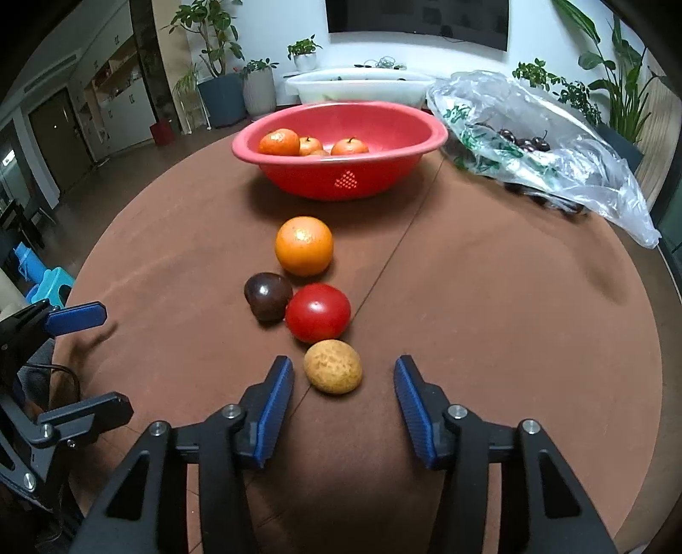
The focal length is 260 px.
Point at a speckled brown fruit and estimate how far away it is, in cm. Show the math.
Pixel: (332, 366)
Edges: (304, 367), (361, 367)
Apparent size = 361 - 304 = 57 px
True size ≈ 2.5 cm
Distance from the camera = focal length · true size / apparent size = 260 · 2.5 / 57 = 11.4 cm
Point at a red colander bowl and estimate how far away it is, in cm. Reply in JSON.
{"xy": [399, 133], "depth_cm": 24.2}
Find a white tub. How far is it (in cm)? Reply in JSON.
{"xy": [358, 83], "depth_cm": 23.3}
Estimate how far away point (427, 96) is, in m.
0.25
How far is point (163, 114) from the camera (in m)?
1.95
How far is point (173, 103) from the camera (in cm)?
183.5
